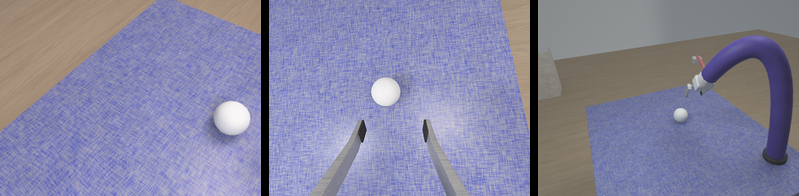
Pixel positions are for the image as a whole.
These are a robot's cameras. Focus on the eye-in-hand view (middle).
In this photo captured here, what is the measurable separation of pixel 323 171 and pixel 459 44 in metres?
0.51

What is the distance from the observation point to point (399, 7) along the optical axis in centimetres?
36.1

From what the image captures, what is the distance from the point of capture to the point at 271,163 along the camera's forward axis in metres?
0.34

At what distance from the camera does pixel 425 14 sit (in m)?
0.35

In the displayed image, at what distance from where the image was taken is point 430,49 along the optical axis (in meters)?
0.33

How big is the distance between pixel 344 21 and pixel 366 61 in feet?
0.52

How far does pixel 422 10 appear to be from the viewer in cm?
35.2

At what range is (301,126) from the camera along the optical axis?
13.53 inches

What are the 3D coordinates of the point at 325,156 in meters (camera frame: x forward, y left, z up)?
(0.325, 0.206, -0.162)

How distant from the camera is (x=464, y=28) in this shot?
33.1 centimetres

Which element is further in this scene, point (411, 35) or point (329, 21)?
point (329, 21)

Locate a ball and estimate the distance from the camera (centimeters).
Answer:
(386,91), 25.8 centimeters

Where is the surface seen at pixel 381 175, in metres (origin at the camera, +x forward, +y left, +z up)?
(0.304, 0.047, -0.201)

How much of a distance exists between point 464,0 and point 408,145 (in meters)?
0.45

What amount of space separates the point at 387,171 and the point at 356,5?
0.50m

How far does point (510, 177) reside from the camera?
10.80 inches

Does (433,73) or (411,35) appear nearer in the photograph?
(433,73)
